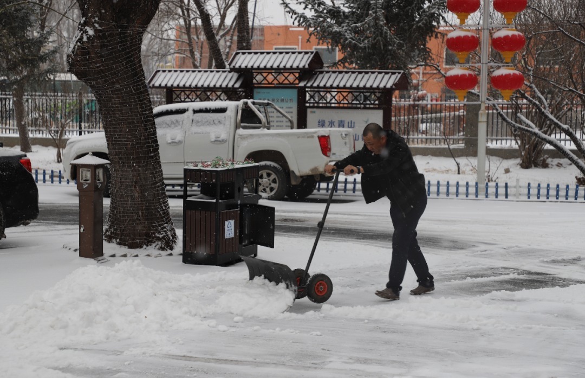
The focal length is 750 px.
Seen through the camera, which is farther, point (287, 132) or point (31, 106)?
point (31, 106)

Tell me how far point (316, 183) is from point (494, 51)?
32.0 feet

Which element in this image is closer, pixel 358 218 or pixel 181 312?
pixel 181 312

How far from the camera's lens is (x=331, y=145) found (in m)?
14.9

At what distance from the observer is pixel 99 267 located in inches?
293

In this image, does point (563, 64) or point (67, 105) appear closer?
point (563, 64)

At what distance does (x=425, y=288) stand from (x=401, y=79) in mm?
10979

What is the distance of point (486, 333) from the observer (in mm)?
6230

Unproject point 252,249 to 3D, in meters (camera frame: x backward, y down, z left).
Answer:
(-9.41, 0.77, 0.50)

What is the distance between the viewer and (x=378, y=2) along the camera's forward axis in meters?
22.0

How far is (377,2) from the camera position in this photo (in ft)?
71.9

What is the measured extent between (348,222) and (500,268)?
4.23 m

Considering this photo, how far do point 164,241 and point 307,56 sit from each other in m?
10.2

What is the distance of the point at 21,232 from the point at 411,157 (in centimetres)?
696

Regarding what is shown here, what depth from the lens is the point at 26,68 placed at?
24.2 meters

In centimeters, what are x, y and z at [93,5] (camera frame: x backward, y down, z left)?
(-898, -220, 240)

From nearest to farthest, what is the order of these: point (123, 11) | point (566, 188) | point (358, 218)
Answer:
point (123, 11) → point (358, 218) → point (566, 188)

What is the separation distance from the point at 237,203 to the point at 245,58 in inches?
421

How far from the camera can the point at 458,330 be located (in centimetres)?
634

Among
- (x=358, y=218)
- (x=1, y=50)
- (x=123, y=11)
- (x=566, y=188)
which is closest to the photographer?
(x=123, y=11)

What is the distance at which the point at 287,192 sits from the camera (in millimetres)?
16094

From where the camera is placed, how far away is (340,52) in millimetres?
25391

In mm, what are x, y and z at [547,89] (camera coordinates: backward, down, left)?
(-21281, -2842, -7268)
